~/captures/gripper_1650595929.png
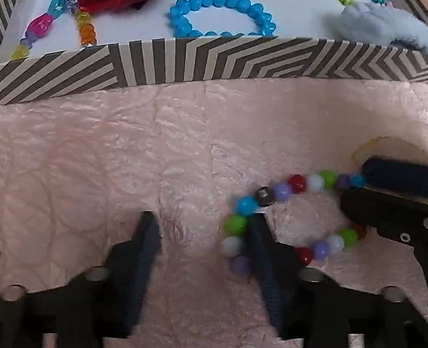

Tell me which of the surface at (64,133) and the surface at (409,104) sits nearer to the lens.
The surface at (64,133) sits closer.

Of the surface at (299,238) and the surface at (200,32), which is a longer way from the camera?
I think the surface at (200,32).

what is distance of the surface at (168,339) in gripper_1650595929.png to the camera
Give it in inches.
Roughly 4.0 inches.

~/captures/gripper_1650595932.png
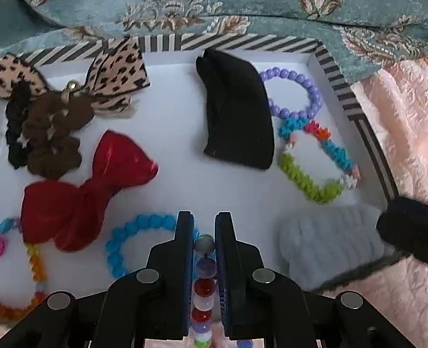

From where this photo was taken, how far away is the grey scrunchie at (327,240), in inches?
6.4 inches or so.

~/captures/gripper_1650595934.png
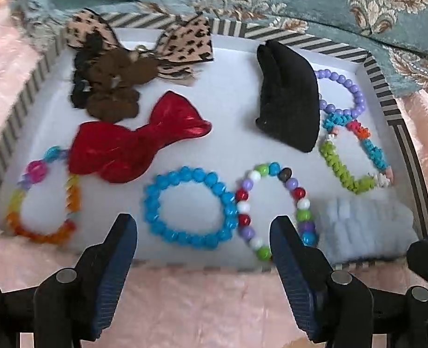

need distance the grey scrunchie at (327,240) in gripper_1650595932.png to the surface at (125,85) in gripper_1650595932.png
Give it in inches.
I'd say 7.5 inches.

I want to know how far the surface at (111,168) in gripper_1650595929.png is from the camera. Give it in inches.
About 5.0 inches from the camera.

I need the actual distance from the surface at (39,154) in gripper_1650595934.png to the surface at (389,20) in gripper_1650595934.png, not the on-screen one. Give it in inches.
The distance is about 16.8 inches.

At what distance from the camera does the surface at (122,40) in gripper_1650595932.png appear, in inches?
7.8 inches, roughly.

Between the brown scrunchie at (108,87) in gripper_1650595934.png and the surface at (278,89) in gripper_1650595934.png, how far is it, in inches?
Looks like 5.5 inches.

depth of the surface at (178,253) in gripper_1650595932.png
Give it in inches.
It's roughly 3.7 inches from the lens.

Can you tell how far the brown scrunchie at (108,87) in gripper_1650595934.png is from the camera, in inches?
It's about 8.3 inches away.

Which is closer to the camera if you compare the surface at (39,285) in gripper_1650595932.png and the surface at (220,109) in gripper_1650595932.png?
That would be the surface at (39,285) in gripper_1650595932.png.

